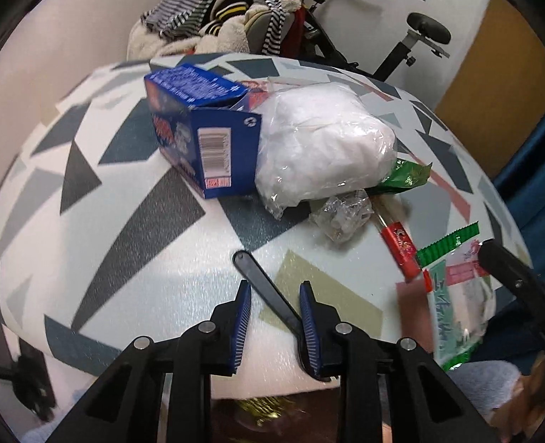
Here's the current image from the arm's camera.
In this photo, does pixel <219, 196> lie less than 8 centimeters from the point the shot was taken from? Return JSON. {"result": false}
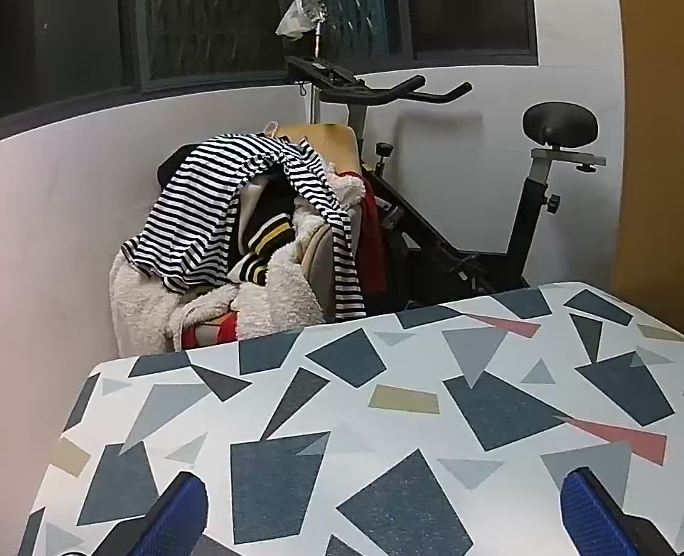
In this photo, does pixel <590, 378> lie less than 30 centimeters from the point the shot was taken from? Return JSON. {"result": false}
